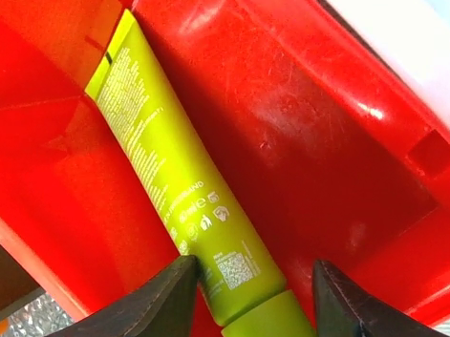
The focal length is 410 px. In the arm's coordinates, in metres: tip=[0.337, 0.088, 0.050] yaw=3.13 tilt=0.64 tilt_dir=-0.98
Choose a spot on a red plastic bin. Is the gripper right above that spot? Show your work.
Red plastic bin: at (366, 191)
Going straight down, the gripper lands at: (251, 265)
Gap right in the picture ~ 0.032 m
Gap up in the picture ~ 0.021 m
Picture right, in the arm's axes = (cos(yaw), sin(yaw)) = (cos(3.13), sin(3.13)) = (-1.000, 0.012)
Picture up, in the arm's axes = (-sin(yaw), cos(yaw)) = (-0.012, -1.000)
Move = gap right * picture right + gap up * picture up = 0.032 * (-1.000, 0.012) + 0.021 * (-0.012, -1.000) = (-0.032, -0.021) m
Goal = tip + move = (0.337, 0.088) + (-0.032, -0.021) = (0.305, 0.067) m
Length of the move = sqrt((-0.032)**2 + (-0.021)**2) = 0.038 m
Lined up (within 0.02 m)? 0.038 >= 0.02, so no
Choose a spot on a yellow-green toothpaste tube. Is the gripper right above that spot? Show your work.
Yellow-green toothpaste tube: at (267, 331)
Going straight down, the gripper lands at: (251, 265)
Gap right in the picture ~ 0.013 m
Gap up in the picture ~ -0.013 m
Picture right, in the arm's axes = (cos(yaw), sin(yaw)) = (cos(3.13), sin(3.13)) = (-1.000, 0.012)
Picture up, in the arm's axes = (-sin(yaw), cos(yaw)) = (-0.012, -1.000)
Move = gap right * picture right + gap up * picture up = 0.013 * (-1.000, 0.012) + (-0.013) * (-0.012, -1.000) = (-0.013, 0.013) m
Goal = tip + move = (0.337, 0.088) + (-0.013, 0.013) = (0.324, 0.101) m
Length of the move = sqrt((-0.013)**2 + 0.013**2) = 0.018 m
Lined up (within 0.02 m)? 0.018 < 0.02, so yes
